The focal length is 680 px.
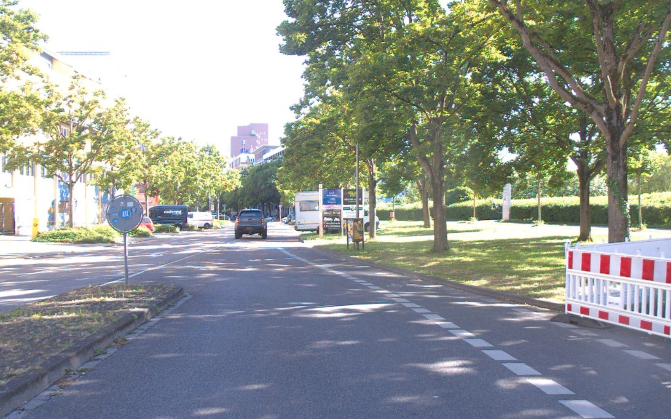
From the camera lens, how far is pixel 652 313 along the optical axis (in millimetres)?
10065

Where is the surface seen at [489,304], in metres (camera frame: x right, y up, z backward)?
(2.70, -1.60, -11.99)

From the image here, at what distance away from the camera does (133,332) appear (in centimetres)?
867

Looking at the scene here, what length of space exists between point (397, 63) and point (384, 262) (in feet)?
19.9

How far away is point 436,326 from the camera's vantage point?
9.39m

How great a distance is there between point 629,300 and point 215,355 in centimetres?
648

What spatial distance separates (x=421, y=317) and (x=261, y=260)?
555 inches

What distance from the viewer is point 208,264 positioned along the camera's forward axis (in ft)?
69.6

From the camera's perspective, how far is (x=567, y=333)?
9.06 m

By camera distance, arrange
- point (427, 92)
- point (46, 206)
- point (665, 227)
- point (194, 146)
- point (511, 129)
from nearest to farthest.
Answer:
1. point (427, 92)
2. point (511, 129)
3. point (665, 227)
4. point (46, 206)
5. point (194, 146)

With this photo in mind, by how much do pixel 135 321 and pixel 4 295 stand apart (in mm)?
6162

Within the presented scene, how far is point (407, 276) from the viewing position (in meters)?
17.3

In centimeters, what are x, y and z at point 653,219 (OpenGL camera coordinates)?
(1966, -60, -4209)

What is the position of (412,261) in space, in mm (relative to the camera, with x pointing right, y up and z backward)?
(2423, -1553, -21413)

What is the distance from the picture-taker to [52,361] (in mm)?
6459

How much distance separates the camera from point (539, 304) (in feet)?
39.7

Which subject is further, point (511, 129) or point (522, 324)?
point (511, 129)

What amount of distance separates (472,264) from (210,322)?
36.8 feet

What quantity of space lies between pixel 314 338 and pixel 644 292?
17.9 ft

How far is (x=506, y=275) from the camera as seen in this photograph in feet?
52.6

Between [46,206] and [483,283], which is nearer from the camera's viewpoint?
[483,283]

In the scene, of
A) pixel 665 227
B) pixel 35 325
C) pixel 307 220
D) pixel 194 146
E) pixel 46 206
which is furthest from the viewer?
pixel 194 146
